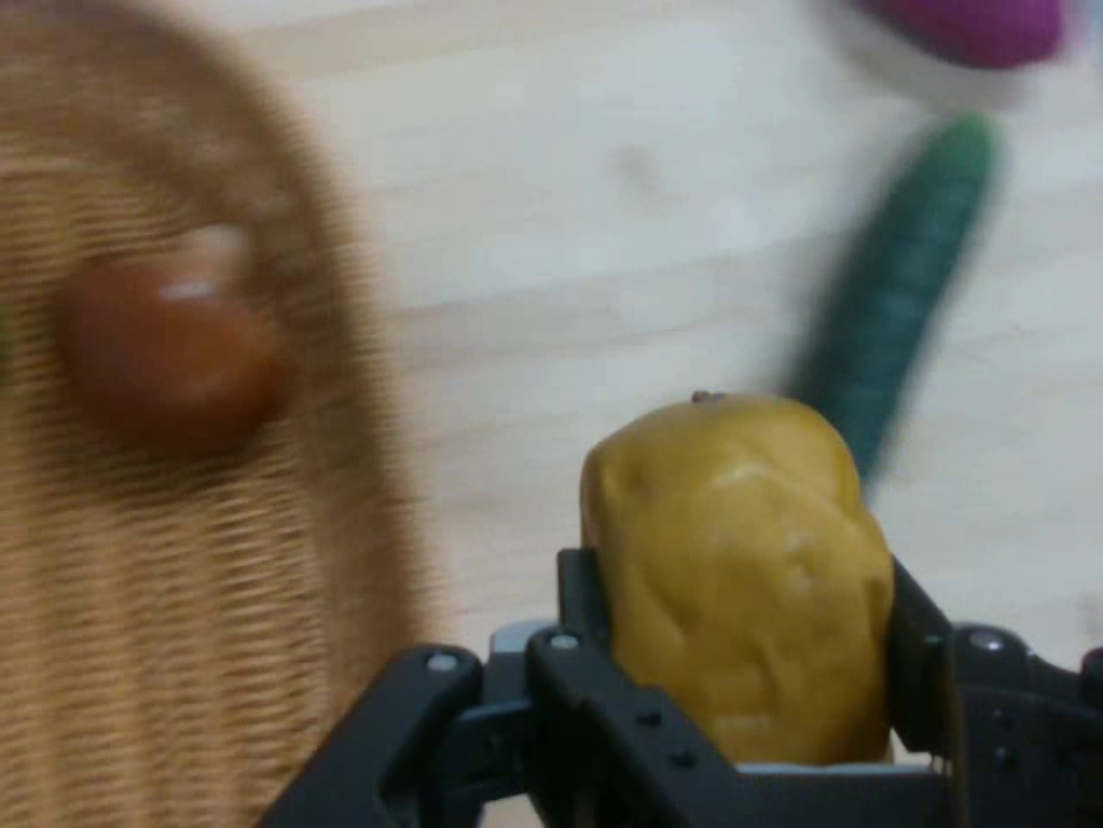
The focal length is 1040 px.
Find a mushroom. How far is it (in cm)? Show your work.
Pixel: (169, 349)
Opposite edges: (140, 260), (211, 453)
Size in the image = sqrt((211 - 140)**2 + (453 - 260)**2) = 206 px
Real size ~ 6.5 cm
Depth = focal length * real size / size in the image = 1040 * 6.5 / 206 = 32.8 cm
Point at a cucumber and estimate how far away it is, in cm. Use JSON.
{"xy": [900, 292], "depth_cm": 35.1}
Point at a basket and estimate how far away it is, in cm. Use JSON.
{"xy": [192, 639], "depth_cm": 34.4}
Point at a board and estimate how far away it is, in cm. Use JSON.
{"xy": [571, 192], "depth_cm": 39.0}
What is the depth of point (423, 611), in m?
0.30
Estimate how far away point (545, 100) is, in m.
0.40
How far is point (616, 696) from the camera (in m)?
0.12
